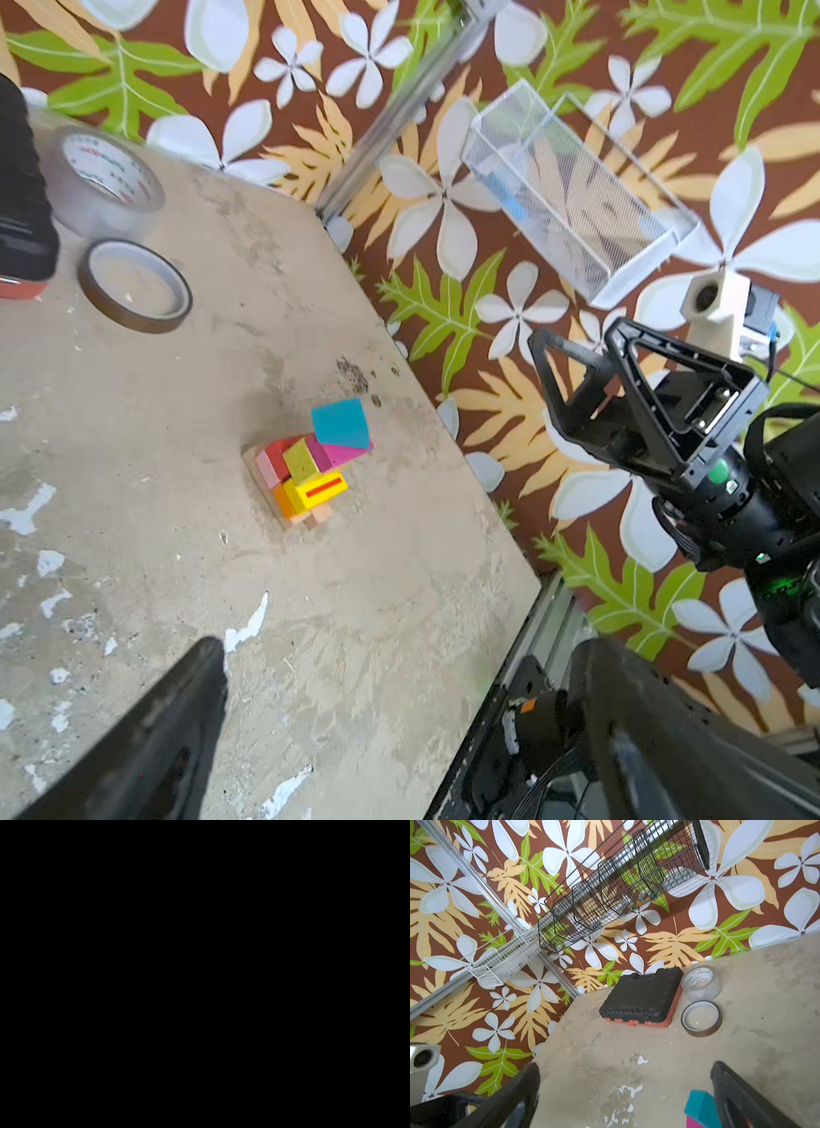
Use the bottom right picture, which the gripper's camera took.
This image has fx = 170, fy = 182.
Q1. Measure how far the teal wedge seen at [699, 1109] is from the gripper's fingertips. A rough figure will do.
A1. From the fingertips, the distance to the teal wedge seen at [699, 1109] comes to 18 centimeters.

